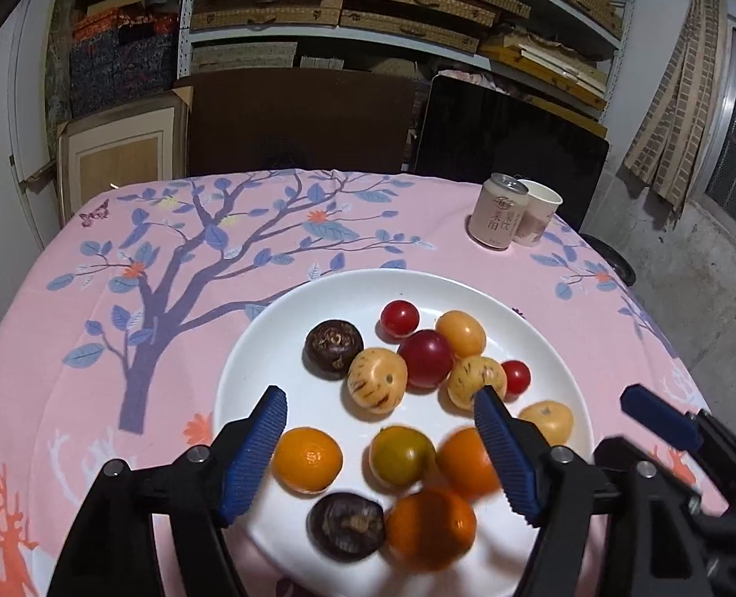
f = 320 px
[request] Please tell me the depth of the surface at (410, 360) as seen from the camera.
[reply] Approx. 8.1 inches
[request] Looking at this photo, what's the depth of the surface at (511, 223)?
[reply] Approx. 14.6 inches
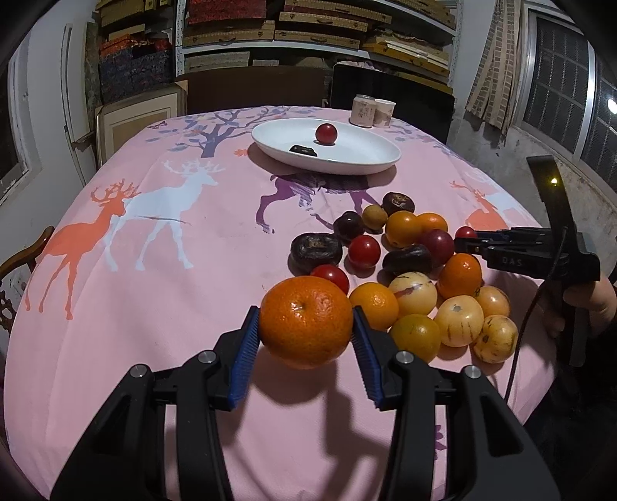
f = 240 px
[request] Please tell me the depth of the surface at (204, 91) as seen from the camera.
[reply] Approx. 41.3 inches
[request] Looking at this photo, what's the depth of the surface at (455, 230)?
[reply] Approx. 10.4 inches
